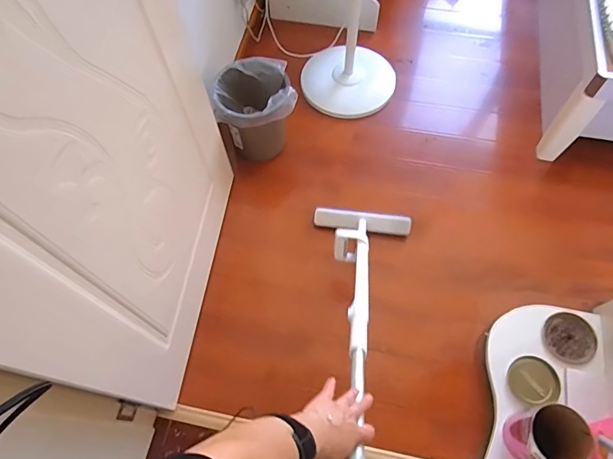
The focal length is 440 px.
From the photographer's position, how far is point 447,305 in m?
1.373

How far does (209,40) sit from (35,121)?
102.5cm

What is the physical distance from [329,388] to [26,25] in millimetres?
628

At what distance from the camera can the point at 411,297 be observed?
1.399 m

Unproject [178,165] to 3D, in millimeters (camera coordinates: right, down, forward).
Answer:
(-319, -160, 1101)

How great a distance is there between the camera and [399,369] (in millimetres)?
1362

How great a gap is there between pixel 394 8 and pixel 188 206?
1618mm

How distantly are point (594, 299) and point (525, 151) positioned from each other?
0.698m

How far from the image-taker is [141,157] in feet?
2.978

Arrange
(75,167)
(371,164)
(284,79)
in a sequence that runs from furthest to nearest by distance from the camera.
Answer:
(371,164) → (284,79) → (75,167)

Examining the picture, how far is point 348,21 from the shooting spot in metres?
1.619

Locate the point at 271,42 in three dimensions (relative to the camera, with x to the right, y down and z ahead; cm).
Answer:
(-16.0, -84.3, 197.9)

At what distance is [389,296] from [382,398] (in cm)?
31.1

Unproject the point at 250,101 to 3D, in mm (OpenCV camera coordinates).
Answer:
(-197, -452, 1549)

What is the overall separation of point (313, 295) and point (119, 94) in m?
0.817

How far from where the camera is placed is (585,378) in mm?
1211

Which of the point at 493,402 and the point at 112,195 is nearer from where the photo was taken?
the point at 112,195

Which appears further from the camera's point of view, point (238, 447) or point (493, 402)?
point (493, 402)

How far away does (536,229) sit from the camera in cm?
139.2

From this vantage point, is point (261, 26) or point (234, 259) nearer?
point (234, 259)

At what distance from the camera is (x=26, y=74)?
22.87 inches

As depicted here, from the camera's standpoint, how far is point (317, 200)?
5.147 ft

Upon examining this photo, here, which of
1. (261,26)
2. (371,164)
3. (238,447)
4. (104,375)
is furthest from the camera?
(261,26)
